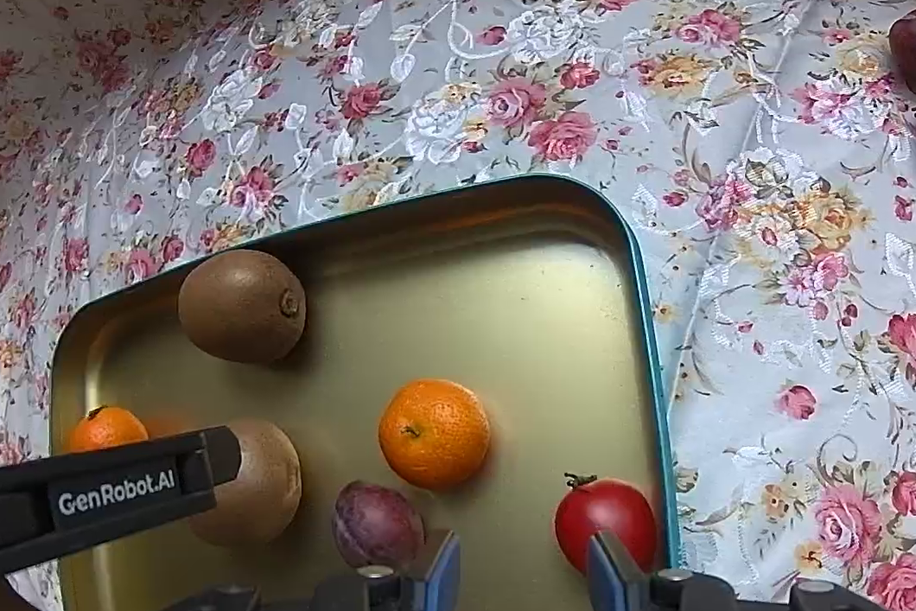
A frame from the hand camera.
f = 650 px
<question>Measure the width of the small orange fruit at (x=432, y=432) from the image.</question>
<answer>Best guess: 4.1 cm.</answer>
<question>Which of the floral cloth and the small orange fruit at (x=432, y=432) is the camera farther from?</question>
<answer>The floral cloth is deeper.</answer>
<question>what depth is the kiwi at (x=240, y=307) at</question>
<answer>24.7 cm from the camera.</answer>
